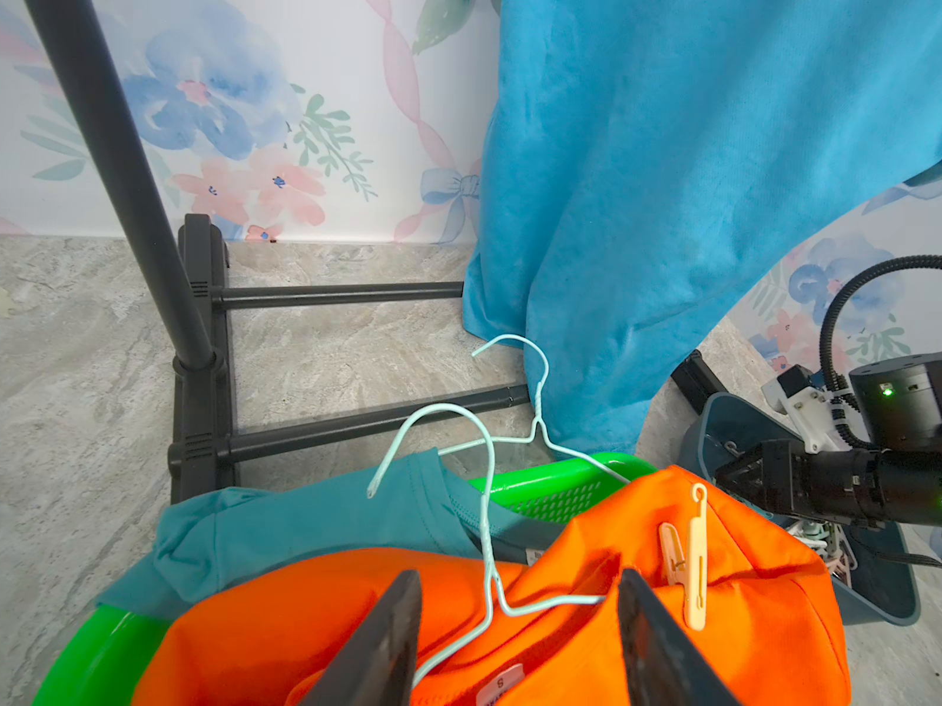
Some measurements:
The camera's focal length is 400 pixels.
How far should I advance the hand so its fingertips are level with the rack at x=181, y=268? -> About 7.8 inches, forward only.
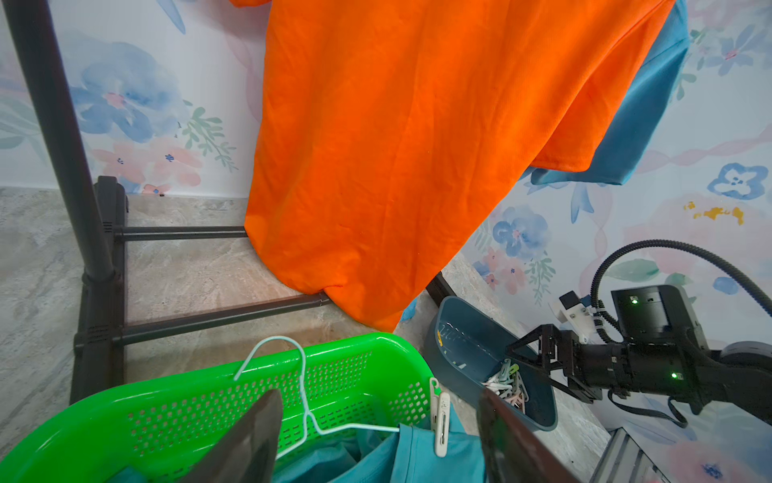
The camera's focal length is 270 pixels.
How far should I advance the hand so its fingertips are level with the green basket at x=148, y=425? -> About 3.2 inches, forward only.
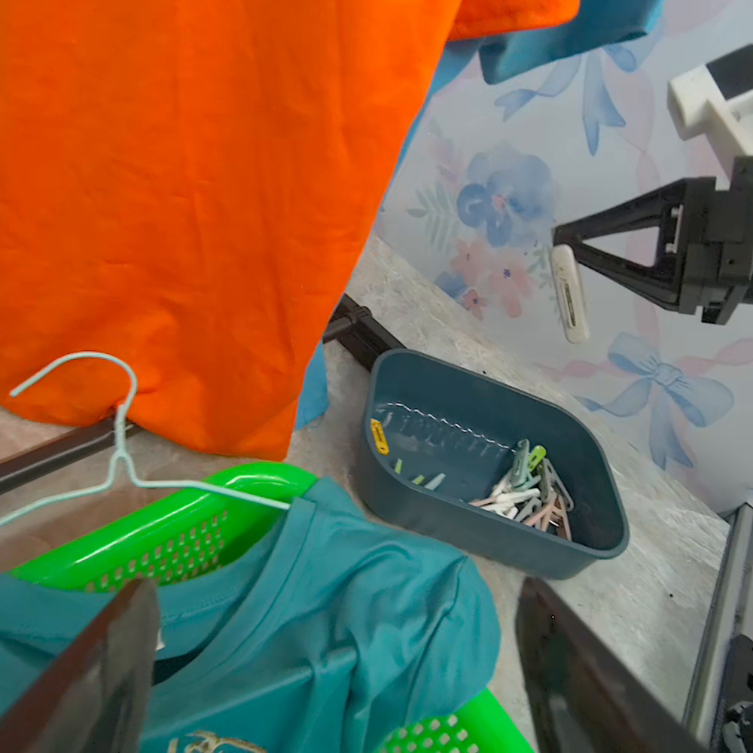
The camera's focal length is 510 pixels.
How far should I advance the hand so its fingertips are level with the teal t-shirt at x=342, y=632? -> About 4.0 inches, forward only.
